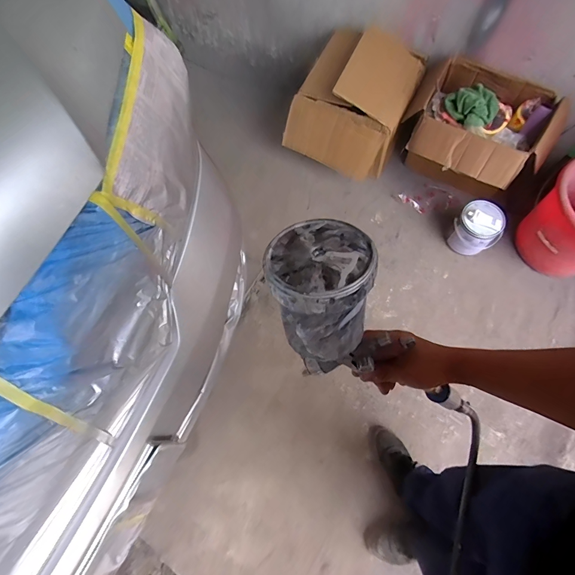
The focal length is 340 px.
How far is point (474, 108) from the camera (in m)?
1.168
